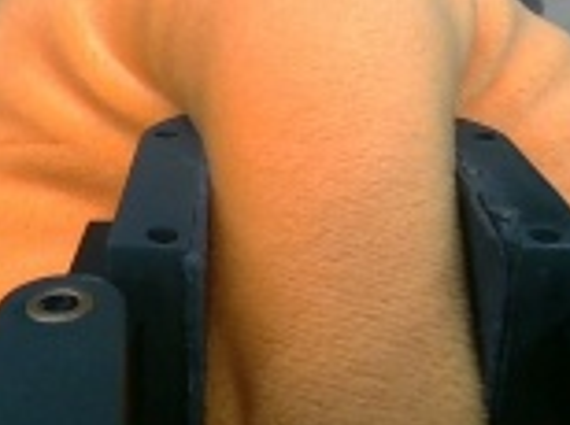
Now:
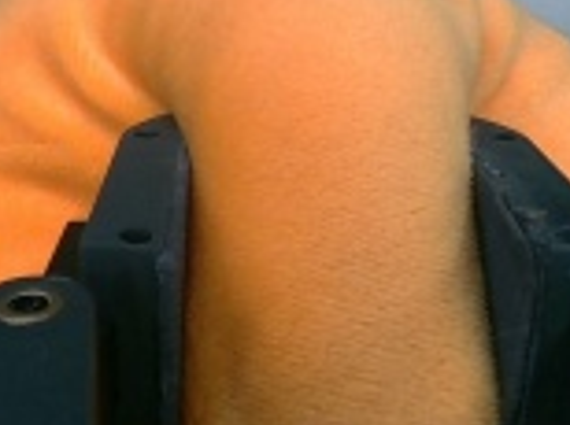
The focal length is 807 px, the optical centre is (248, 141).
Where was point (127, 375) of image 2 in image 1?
on the gripper
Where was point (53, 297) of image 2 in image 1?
on the gripper
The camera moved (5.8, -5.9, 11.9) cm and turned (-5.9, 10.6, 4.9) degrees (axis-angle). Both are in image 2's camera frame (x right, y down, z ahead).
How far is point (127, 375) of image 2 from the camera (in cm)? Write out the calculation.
Same point in image 1: it moves with the camera, so can't triangulate
Depth ~ 7.7 cm
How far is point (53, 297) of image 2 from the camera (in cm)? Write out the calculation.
Same point in image 1: it moves with the camera, so can't triangulate
Depth ~ 7.1 cm
